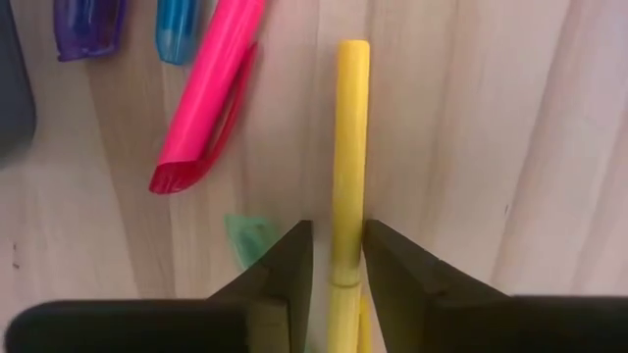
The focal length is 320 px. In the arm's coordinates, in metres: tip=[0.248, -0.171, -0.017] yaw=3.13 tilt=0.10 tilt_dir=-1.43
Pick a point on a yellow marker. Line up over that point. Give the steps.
Yellow marker: at (349, 156)
Where the gripper would land: (342, 232)
Offset right in the image ≈ 0.001 m
Offset up in the image ≈ 0.029 m
Image right, in the arm's axes = (cos(yaw), sin(yaw)) = (cos(3.13), sin(3.13)) = (-1.000, 0.012)
Image up, in the arm's axes = (-sin(yaw), cos(yaw)) = (-0.012, -1.000)
Move = offset right · image right + offset up · image up = 0.001 · (-1.000, 0.012) + 0.029 · (-0.012, -1.000) = (-0.001, -0.029) m
New position = tip + move = (0.248, -0.171) + (-0.001, -0.029) = (0.247, -0.200) m
Length of the move = √((-0.001)² + (-0.029)²) = 0.029 m
Lined up before the move (within 0.02 m)? 0.029 ≥ 0.02, so no
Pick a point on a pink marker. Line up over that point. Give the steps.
Pink marker: at (212, 88)
Where the gripper would land: (342, 232)
Offset right in the image ≈ -0.038 m
Offset up in the image ≈ 0.048 m
Image right, in the arm's axes = (cos(yaw), sin(yaw)) = (cos(3.13), sin(3.13)) = (-1.000, 0.012)
Image up, in the arm's axes = (-sin(yaw), cos(yaw)) = (-0.012, -1.000)
Move = offset right · image right + offset up · image up = -0.038 · (-1.000, 0.012) + 0.048 · (-0.012, -1.000) = (0.037, -0.048) m
New position = tip + move = (0.248, -0.171) + (0.037, -0.048) = (0.285, -0.219) m
Length of the move = √(0.037² + (-0.048)²) = 0.061 m
Lined up before the move (within 0.02 m)? 0.061 ≥ 0.02, so no
